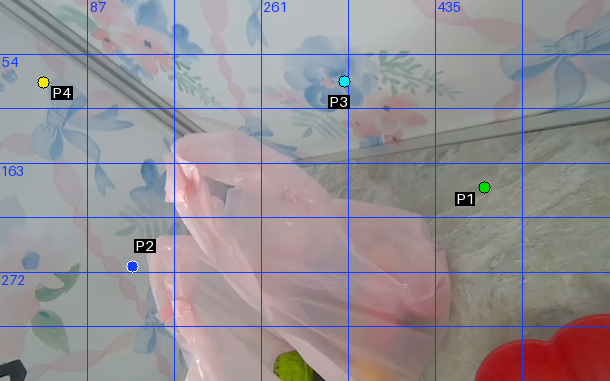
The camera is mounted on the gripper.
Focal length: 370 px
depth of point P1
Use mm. 502 mm
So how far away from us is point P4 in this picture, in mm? 690 mm
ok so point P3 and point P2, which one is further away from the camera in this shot Point P2
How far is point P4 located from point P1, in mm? 753 mm
